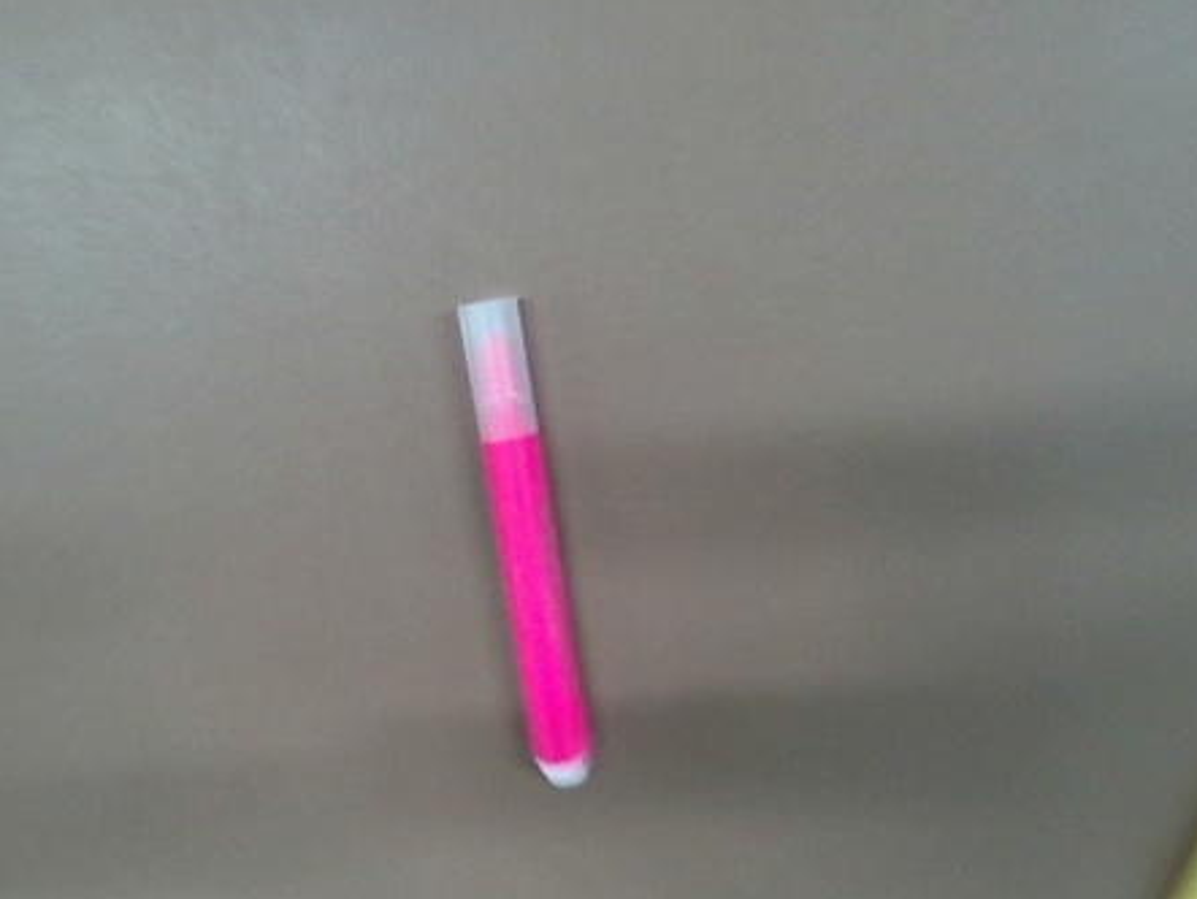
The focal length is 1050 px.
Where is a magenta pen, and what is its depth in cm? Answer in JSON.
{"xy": [524, 540], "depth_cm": 27.2}
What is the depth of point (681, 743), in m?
0.292
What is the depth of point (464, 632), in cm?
28.9
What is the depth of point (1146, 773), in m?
0.285
